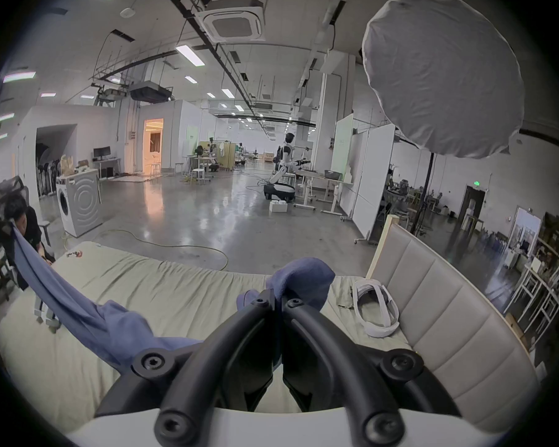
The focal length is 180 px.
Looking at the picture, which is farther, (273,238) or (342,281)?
(273,238)

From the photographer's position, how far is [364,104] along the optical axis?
15.749 feet

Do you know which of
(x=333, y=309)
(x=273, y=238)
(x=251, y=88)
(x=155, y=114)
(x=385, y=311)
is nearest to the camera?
(x=385, y=311)

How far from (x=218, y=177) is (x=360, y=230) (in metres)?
4.869

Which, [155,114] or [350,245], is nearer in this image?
[350,245]

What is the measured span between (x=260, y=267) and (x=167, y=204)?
256.0cm

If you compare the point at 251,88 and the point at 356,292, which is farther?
the point at 251,88

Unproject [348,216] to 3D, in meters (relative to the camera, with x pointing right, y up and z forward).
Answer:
(1.388, 0.140, 3.386)

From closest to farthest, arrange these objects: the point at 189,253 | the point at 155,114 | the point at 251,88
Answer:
the point at 189,253 < the point at 155,114 < the point at 251,88

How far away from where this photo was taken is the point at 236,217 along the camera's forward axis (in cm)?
285.5

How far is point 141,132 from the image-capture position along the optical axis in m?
4.878

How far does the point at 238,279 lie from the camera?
2.657 ft

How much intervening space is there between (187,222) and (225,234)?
2.330 feet

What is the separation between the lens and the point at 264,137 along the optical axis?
612.4cm

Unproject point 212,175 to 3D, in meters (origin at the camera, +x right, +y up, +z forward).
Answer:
(-2.256, 1.611, 5.526)

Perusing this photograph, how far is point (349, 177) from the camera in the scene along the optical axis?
10.556 ft

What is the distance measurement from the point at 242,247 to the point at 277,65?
637.9cm

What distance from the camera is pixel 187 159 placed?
5808 mm

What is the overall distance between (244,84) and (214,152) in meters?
3.168

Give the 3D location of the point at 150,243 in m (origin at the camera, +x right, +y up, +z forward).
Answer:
(-1.572, -0.253, 1.757)

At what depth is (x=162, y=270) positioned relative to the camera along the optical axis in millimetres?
746

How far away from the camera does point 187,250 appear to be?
178.5 cm

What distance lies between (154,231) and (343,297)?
2.405m
